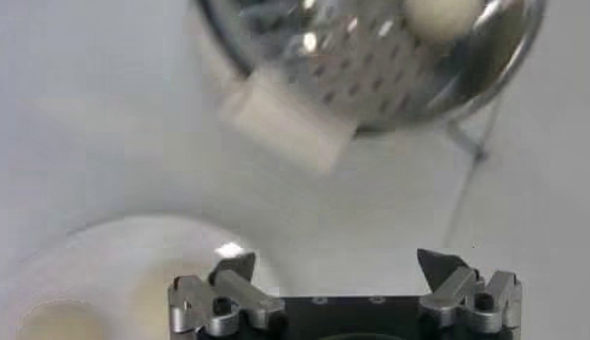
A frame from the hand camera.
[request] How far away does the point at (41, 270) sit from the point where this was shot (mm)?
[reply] 401
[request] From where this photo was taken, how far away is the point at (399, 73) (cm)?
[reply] 36.1
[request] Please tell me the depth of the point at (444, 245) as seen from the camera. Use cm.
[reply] 55.4
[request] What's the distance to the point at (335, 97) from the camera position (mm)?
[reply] 344
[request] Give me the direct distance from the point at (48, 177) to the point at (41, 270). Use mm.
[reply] 91
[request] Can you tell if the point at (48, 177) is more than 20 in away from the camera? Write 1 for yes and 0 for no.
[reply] 0
